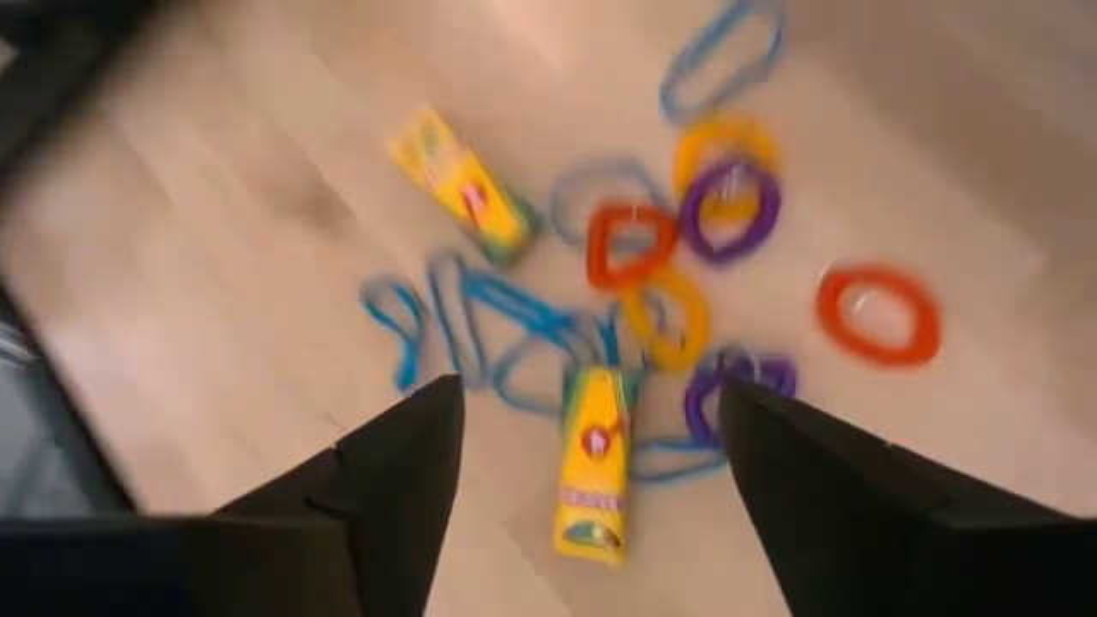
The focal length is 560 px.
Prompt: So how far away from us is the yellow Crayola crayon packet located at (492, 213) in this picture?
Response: Its depth is about 30.3 cm.

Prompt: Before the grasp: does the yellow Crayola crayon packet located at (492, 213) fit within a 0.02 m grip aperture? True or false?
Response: false

